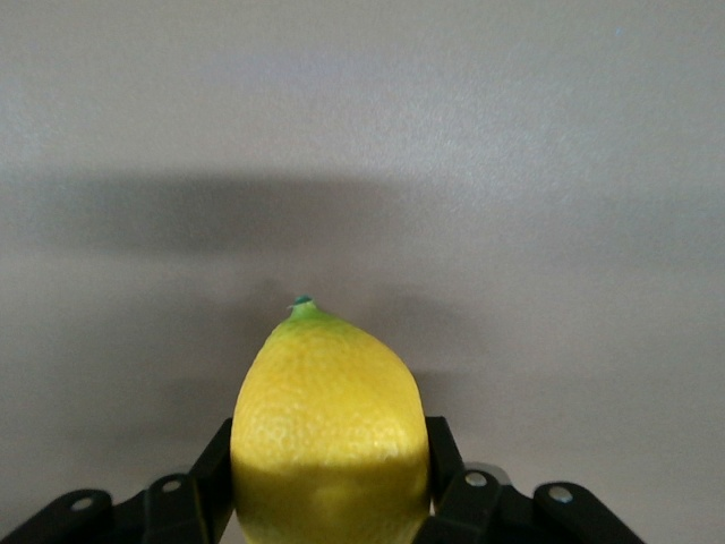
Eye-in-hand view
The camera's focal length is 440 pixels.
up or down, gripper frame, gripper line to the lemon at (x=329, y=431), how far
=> It's 23 millimetres up.
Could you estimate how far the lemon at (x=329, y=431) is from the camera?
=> Around 117 millimetres.
